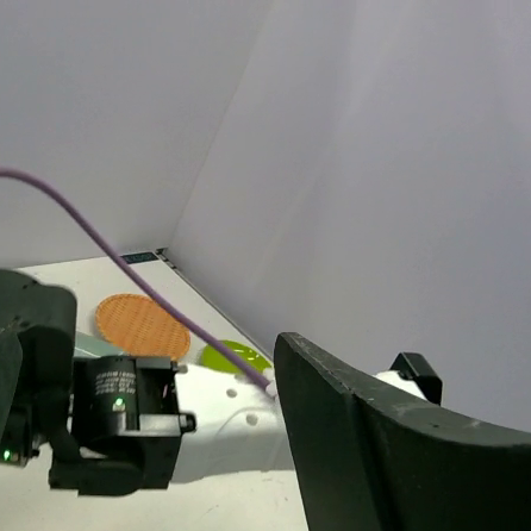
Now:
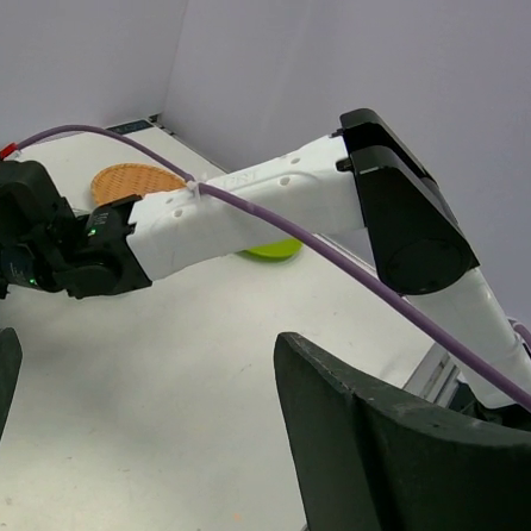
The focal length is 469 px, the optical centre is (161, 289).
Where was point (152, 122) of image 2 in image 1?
[158, 254]
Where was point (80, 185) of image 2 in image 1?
[86, 308]
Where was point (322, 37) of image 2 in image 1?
[311, 215]
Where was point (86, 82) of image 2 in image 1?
[106, 218]
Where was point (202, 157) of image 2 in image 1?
[199, 292]
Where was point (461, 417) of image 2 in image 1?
on the gripper
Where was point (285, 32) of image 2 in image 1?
[281, 204]
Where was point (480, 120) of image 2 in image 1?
[438, 307]
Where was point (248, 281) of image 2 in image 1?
hidden
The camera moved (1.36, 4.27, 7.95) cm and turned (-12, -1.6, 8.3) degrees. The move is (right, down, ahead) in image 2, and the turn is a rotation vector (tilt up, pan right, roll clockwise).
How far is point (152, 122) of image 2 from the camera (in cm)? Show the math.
In image 1: (158, 254)
Lens distortion: small
Without the rotation = (158, 254) rotated by (12, 1.6, -8.3) degrees = (159, 152)
Disparity in y = 152 - 122 = 30 px
Pixels from centre = 152 - 289 = -137 px
Depth = (focal length × move down - pixels from centre × move ahead) / disparity = (469 × 4.27 - (-137) × 7.95) / 30 = (2002.63 - (-1089.15)) / 30 = 3091.78 / 30 = 103.1 cm
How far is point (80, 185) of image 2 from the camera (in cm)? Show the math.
In image 1: (86, 308)
Lens distortion: small
Without the rotation = (86, 308) rotated by (12, 1.6, -8.3) degrees = (95, 219)
Disparity in y = 219 - 185 = 34 px
Pixels from centre = 219 - 289 = -70 px
Depth = (focal length × move down - pixels from centre × move ahead) / disparity = (469 × 4.27 - (-70) × 7.95) / 34 = (2002.63 - (-556.5)) / 34 = 2559.13 / 34 = 75.3 cm
